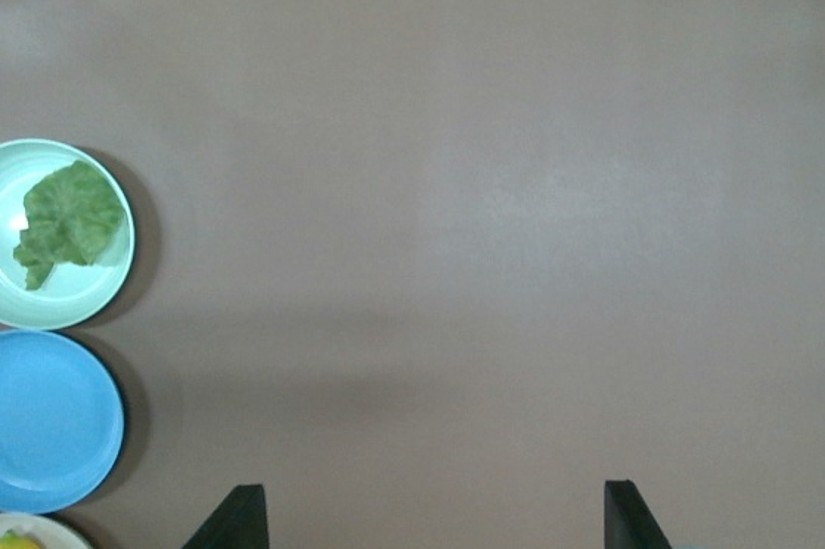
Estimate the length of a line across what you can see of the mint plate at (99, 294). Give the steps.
Real size ≈ 19.1 cm
Edge pixels: (67, 145), (67, 326)
Size in pixels = 326 − 145 = 181 px
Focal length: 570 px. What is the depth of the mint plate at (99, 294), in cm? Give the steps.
Distance from the camera = focal length × real size / size in pixels = 570 × 19.1 / 181 = 60.1 cm
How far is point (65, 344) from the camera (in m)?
0.605
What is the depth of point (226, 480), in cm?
63.6
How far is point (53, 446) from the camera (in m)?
0.623
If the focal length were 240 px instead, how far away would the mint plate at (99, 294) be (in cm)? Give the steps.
Distance from the camera = focal length × real size / size in pixels = 240 × 19.1 / 181 = 25.3 cm
